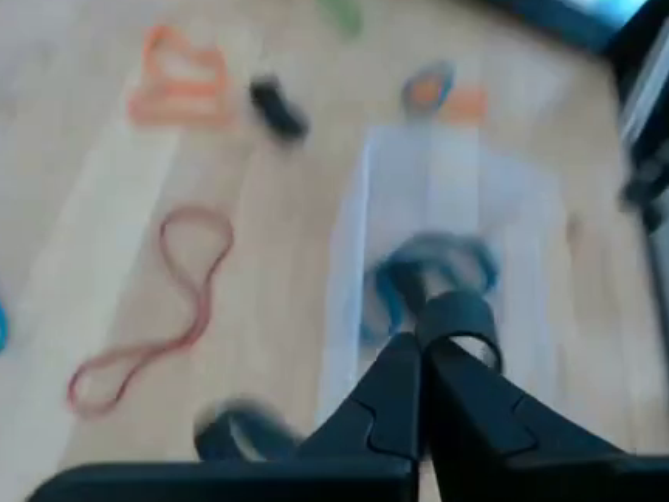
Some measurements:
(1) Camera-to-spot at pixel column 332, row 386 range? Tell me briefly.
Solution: I'd say 308mm.
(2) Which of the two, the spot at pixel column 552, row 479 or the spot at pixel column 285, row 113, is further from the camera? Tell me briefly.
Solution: I think the spot at pixel column 285, row 113.
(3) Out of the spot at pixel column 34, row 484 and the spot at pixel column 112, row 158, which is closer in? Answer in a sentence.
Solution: The closer one is the spot at pixel column 34, row 484.
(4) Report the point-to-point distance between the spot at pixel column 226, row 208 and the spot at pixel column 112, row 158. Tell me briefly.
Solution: approx 77mm
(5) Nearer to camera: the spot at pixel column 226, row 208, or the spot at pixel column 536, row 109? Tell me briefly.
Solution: The spot at pixel column 226, row 208, I think.
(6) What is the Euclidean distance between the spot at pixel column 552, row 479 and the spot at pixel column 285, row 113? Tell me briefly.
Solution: Estimated: 354mm.
